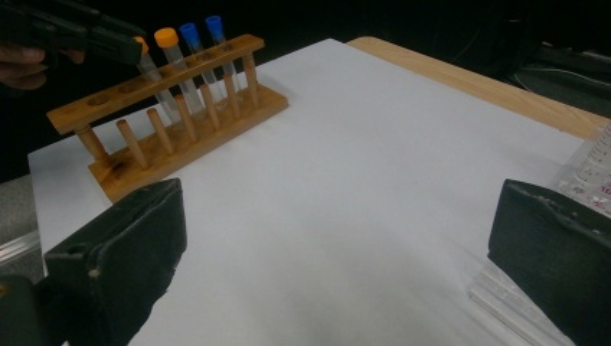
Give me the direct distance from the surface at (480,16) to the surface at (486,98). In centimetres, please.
111.1cm
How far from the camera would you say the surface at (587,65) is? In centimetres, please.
162.3cm
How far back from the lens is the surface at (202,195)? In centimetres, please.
32.1cm
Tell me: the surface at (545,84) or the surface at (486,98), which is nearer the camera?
the surface at (486,98)
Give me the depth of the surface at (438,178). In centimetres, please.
31.1cm
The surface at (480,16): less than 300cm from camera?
yes
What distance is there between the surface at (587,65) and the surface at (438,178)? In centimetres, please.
195.5cm
